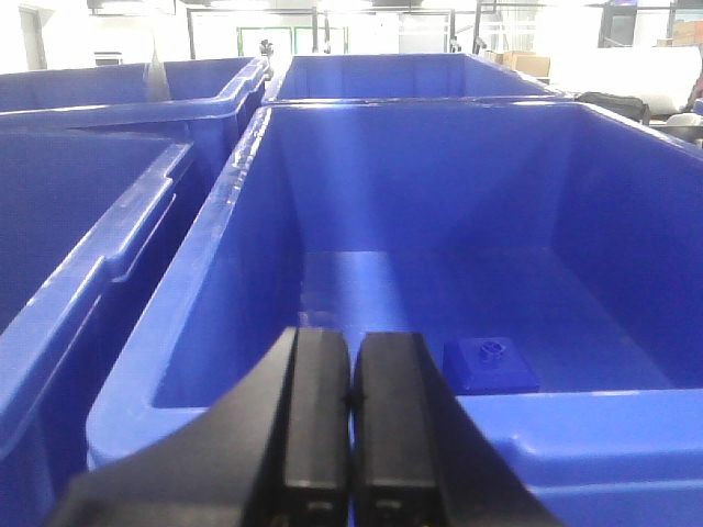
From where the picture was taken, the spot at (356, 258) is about 61.7 cm away.
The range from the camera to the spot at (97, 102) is 79.3 cm.
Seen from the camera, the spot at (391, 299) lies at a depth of 53.7 cm.
